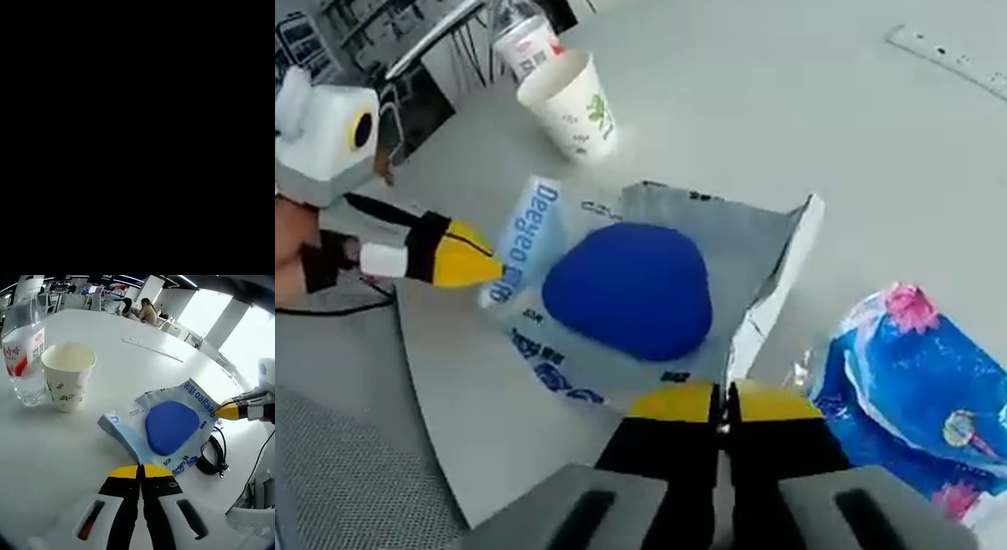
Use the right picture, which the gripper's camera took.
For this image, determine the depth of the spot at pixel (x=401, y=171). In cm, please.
Depth: 48.2 centimeters.
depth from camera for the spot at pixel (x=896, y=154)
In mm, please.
The spot at pixel (x=896, y=154) sits about 199 millimeters away.
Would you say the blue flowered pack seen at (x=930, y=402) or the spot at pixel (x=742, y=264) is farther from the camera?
The spot at pixel (x=742, y=264) sits farther back.
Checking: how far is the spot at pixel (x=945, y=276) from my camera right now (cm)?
Approximately 15.5 centimeters.
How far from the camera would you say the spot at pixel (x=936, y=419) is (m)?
It's roughly 0.119 meters from the lens.
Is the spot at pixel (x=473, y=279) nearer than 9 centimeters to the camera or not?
no
